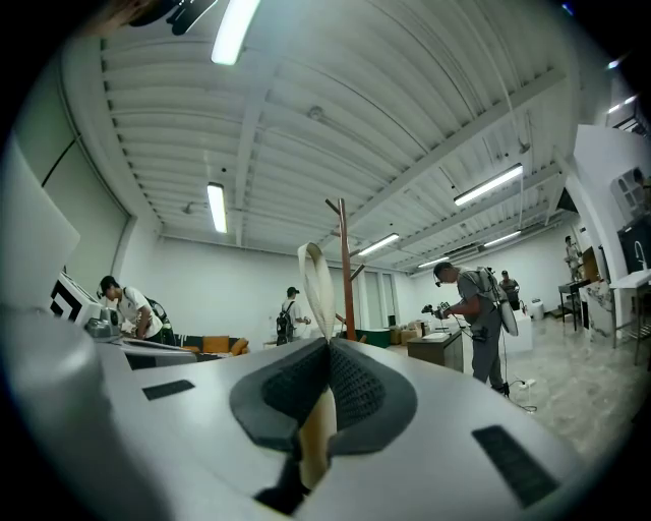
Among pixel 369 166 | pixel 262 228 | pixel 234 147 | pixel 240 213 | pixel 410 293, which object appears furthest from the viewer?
pixel 410 293

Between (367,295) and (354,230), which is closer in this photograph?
(354,230)

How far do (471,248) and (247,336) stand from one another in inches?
288.03

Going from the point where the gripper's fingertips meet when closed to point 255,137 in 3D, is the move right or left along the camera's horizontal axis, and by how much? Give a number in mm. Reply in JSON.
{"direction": "left", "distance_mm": 898}

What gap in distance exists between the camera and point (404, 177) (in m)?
2.093

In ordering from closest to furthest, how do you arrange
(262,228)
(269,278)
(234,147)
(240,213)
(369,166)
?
(234,147) → (369,166) → (240,213) → (262,228) → (269,278)

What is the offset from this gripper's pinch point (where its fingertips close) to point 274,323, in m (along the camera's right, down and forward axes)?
(-1.458, 1.532, 3.735)

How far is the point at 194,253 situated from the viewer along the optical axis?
129.49 inches

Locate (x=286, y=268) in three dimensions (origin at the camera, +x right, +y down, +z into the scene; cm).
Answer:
(-126.9, 13.4, 448.3)

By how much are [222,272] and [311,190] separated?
10.089 ft

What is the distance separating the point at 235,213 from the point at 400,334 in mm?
5989

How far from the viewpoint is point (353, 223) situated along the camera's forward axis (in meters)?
3.180

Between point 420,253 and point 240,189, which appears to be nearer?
point 240,189

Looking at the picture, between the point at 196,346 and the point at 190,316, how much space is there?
736 mm

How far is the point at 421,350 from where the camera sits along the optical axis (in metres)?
1.655

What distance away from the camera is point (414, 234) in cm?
415.1

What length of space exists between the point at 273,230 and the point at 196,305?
8.809 feet

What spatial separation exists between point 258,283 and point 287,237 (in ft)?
4.799

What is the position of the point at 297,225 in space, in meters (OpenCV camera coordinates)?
(-0.739, -0.895, 3.512)

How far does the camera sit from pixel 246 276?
151.58 inches

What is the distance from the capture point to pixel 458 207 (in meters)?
2.851

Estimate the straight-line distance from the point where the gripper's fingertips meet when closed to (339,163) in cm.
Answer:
241.8

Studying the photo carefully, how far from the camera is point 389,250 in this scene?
4.880m

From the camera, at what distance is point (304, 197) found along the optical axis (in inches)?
104.68

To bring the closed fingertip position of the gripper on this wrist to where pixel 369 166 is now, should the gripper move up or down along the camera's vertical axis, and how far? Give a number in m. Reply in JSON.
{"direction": "up", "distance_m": 1.511}

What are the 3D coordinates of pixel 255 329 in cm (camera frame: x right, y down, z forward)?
(-187.7, 167.9, 357.0)

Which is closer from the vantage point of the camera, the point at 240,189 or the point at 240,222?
the point at 240,189
